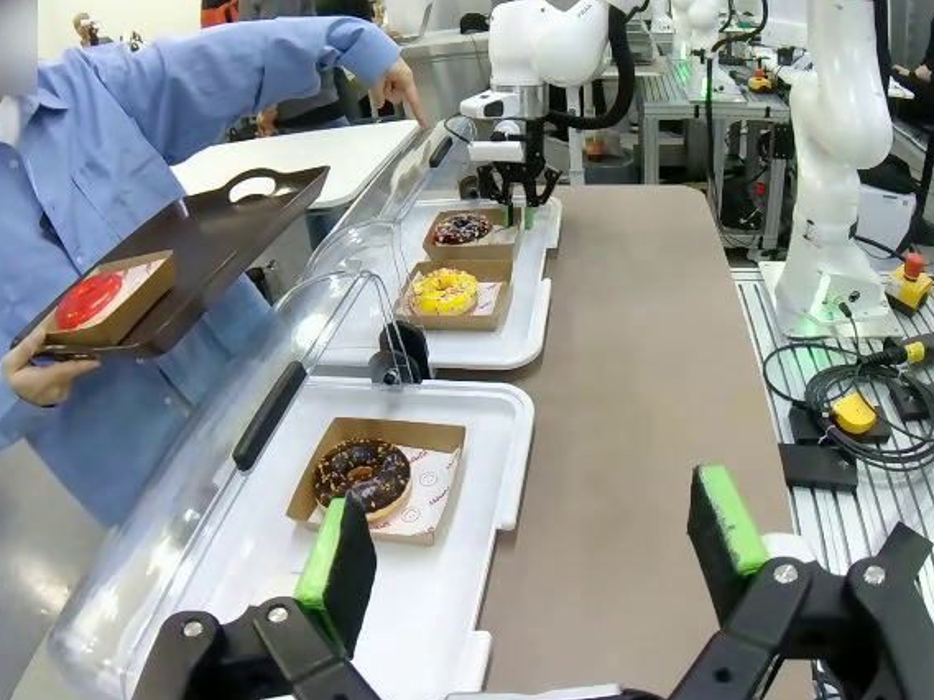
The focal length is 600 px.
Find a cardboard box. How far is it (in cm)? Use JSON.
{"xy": [444, 439], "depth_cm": 57.8}
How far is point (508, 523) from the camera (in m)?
0.481
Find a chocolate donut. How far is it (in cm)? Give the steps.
Pixel: (367, 467)
Opposite edges: (314, 479), (410, 479)
Size in the image = 410 - 314 = 96 px
Real size ≈ 8.9 cm
Distance = focal length × real size / size in the image = 600 × 8.9 / 96 = 55.6 cm
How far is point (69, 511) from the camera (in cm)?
166.2
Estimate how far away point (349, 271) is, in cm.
55.6
